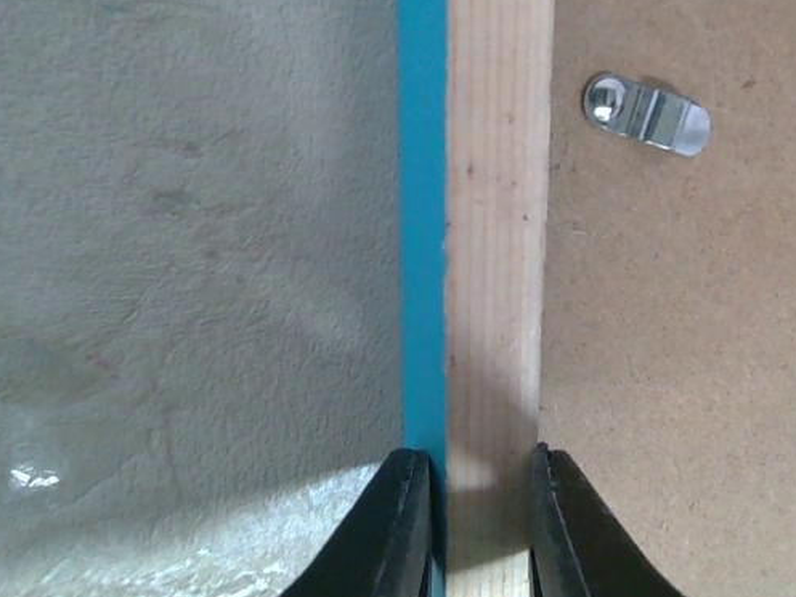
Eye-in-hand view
Which direction and how far sideways to align the fingertips with the small metal clip at (668, 121)?
1.1 in to the right.
how far do the fingers have to go forward to get to the small metal clip at (668, 121)
1.0 in.
How far above or below the gripper's pointing line is the small metal clip at (668, 121) in the wrist camera image?
2.0 in up.
